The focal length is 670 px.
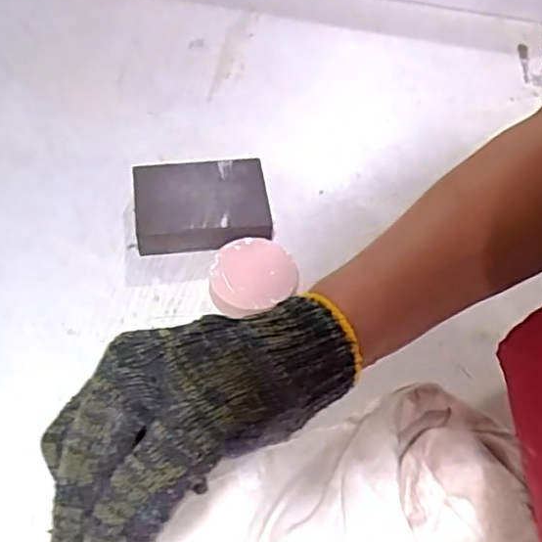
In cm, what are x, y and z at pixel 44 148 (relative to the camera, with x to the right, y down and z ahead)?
(-19.9, -10.8, 57.9)

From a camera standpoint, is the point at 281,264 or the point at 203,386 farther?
the point at 281,264

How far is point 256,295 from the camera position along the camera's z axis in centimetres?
45.3

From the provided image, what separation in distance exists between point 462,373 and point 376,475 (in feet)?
0.475

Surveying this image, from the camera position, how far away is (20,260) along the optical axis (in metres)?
0.498

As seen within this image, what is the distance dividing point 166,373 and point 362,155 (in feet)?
1.209

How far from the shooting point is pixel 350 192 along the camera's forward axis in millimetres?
548

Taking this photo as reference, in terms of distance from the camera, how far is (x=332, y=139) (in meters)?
0.582

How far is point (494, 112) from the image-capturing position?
0.602m

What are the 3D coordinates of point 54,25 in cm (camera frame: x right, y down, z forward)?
(-22.5, -25.5, 68.8)

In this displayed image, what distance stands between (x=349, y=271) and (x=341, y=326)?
1.45 inches

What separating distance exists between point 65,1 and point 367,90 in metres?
0.361

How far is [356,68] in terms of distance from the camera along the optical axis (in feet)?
2.129

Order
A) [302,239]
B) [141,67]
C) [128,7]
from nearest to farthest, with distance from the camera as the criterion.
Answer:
[302,239], [141,67], [128,7]

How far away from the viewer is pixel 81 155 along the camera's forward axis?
1.886 ft

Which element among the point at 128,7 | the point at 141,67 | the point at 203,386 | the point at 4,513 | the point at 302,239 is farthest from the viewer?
the point at 128,7

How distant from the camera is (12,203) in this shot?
21.38 inches

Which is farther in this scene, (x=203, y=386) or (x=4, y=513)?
(x=4, y=513)

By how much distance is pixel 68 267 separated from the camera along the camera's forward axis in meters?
0.483

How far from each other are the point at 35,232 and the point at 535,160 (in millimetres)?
365

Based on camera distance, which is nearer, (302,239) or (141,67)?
(302,239)

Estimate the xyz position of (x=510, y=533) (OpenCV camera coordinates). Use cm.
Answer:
(11.5, 12.6, 32.2)

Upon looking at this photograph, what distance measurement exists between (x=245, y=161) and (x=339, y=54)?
20.8 centimetres
